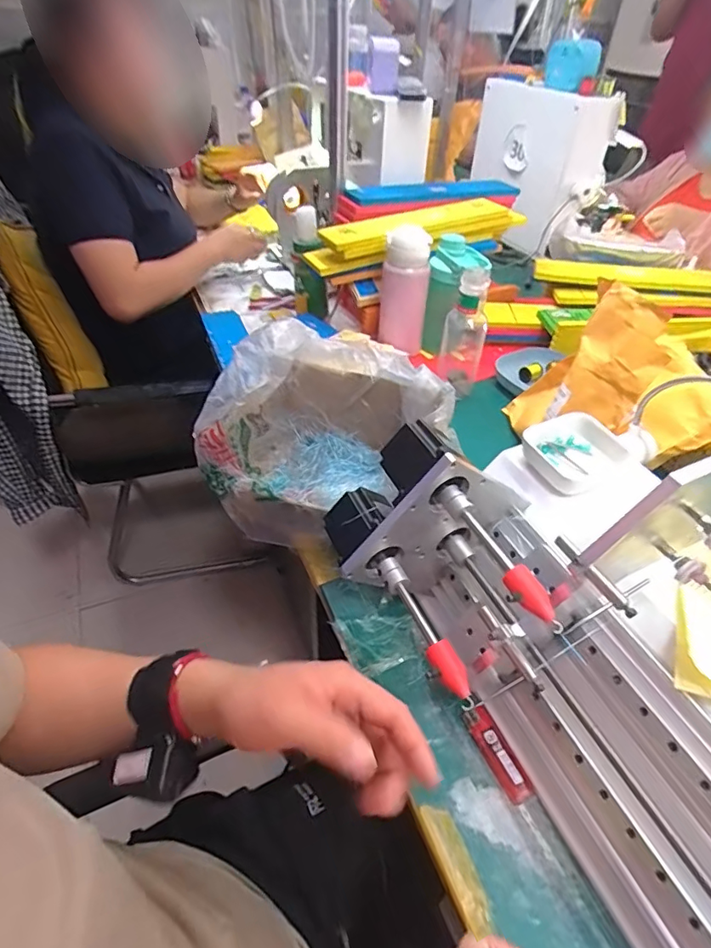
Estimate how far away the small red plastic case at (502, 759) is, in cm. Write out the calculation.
Endpoints: (465, 704), (523, 802)
Actual span ≈ 9.7 cm
Apparent span = √((523 − 465)² + (802 − 704)²) = 114 px
Focal length ≈ 500 px
Depth = focal length × actual span ÷ apparent span = 500 × 9.7 ÷ 114 = 42.5 cm
